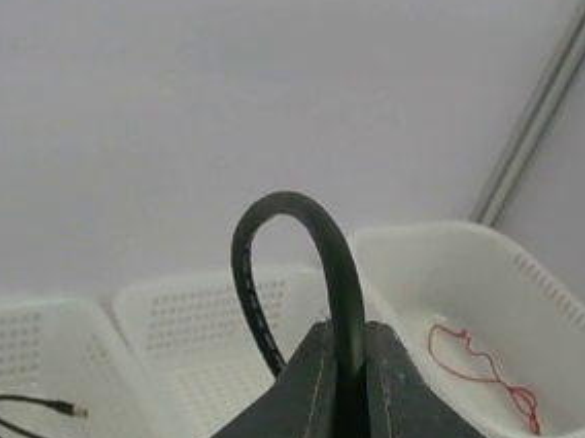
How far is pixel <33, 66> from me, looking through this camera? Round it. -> 63 centimeters.
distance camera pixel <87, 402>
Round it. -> 77 centimeters.
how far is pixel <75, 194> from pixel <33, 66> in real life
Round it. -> 13 centimeters.
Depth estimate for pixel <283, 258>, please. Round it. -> 93 centimeters.
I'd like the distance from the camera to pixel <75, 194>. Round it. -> 73 centimeters.
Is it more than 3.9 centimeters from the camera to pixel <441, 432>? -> Yes.
